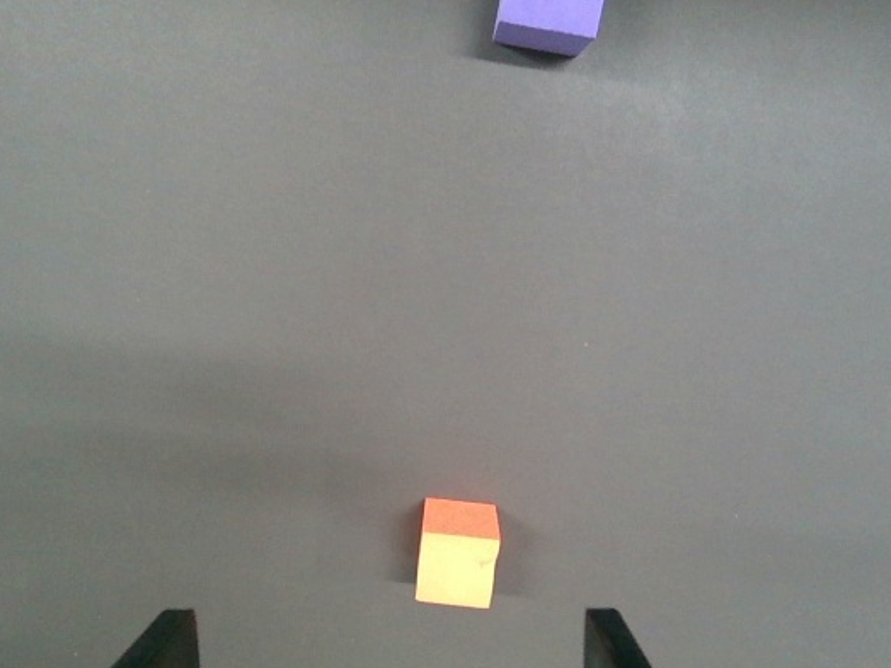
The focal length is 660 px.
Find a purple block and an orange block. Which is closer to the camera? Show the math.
Purple block: at (552, 17), depth ~ 40.2 cm
Orange block: at (459, 554), depth ~ 51.0 cm
Comparison: 40.2 < 51.0
Closer to the camera: purple block
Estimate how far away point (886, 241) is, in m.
0.490
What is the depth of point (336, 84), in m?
0.470
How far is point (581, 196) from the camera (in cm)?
48.8
